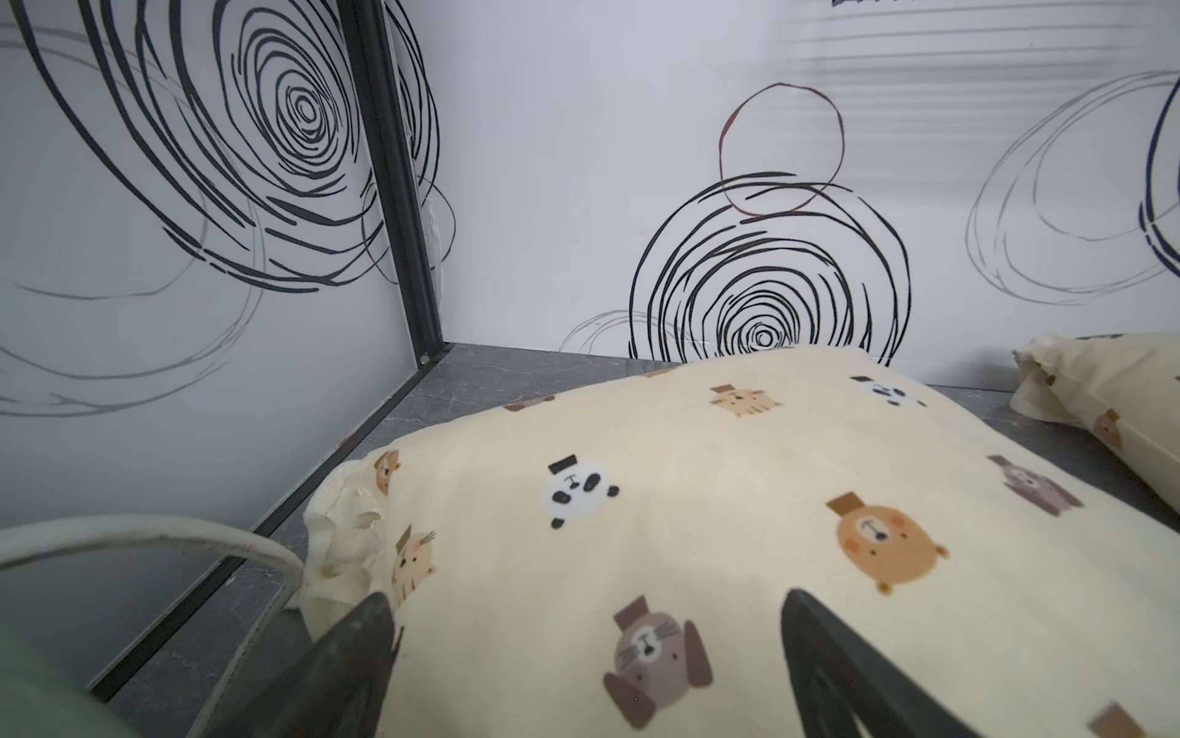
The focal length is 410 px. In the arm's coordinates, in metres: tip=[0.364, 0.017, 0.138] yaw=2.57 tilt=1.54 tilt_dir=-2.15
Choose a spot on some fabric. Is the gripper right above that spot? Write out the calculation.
Fabric: pixel (587, 539)
Spot straight below the gripper: (585, 680)
Error right in the picture: about 0.001 m
Error up in the picture: about 0.037 m
Picture right, in the arm's axes = (cos(yaw), sin(yaw)) = (cos(2.57), sin(2.57)) = (-0.841, 0.541)
Picture up, in the arm's axes = (-sin(yaw), cos(yaw)) = (-0.541, -0.841)
Move = error right * picture right + error up * picture up = 0.001 * (-0.841, 0.541) + 0.037 * (-0.541, -0.841) = (-0.021, -0.031) m
Target = tip + move = (0.364, 0.017) + (-0.021, -0.031) = (0.343, -0.014) m
Length of the move = sqrt((-0.021)^2 + (-0.031)^2) = 0.037 m
Lined up (within 0.02 m)? 0.037 >= 0.02, so no
